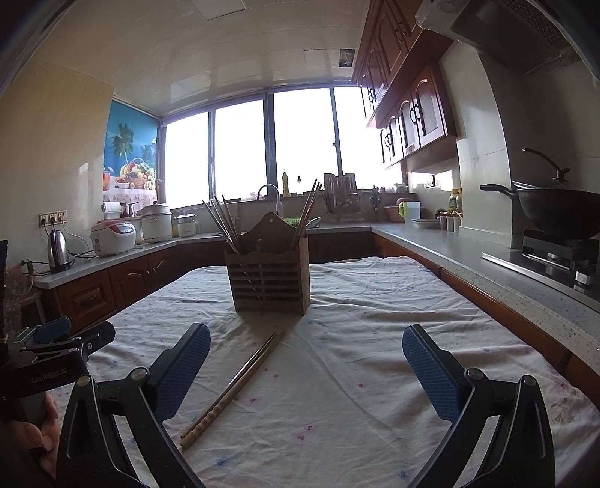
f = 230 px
Operator: What depth does the camera see the point at 386,232 at, in m? Round it.
Robot: Roughly 1.10 meters
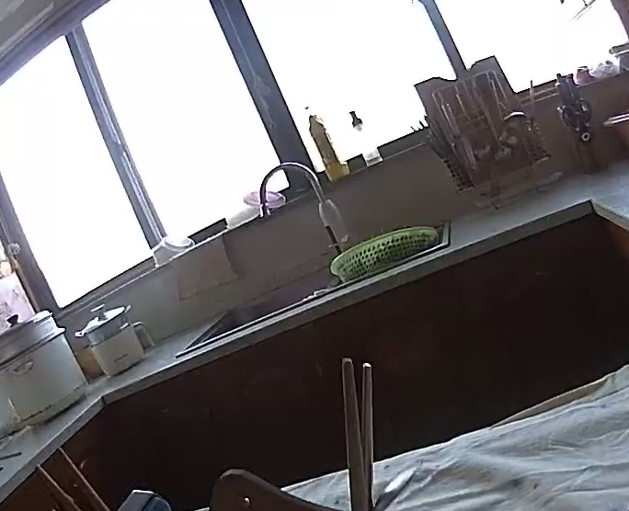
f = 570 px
Operator: What depth does the camera see the point at 250,188 at, in m? Round it.
Robot: Roughly 2.11 meters
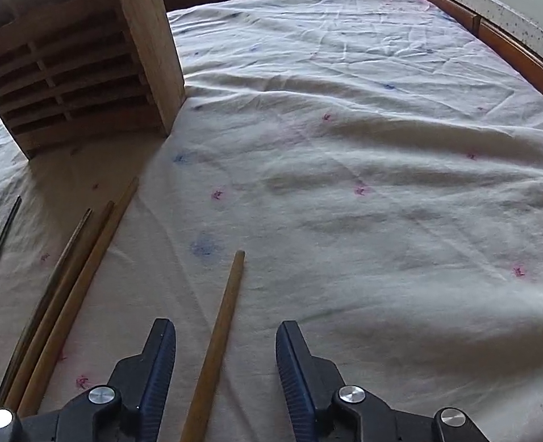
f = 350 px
Operator: What depth does the camera see the point at 396,333 at, in m? Round it.
Robot: Roughly 0.12 meters
